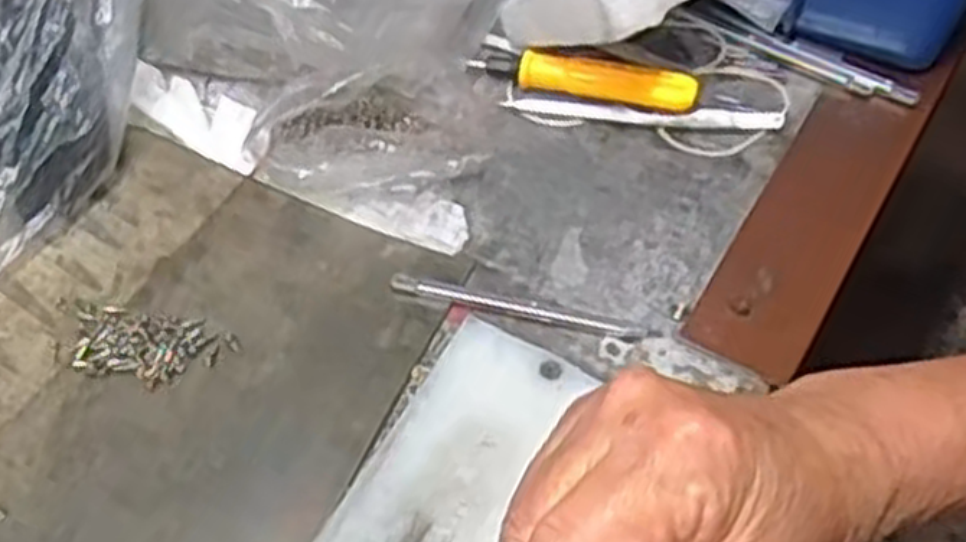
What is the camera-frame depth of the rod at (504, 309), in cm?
38.7
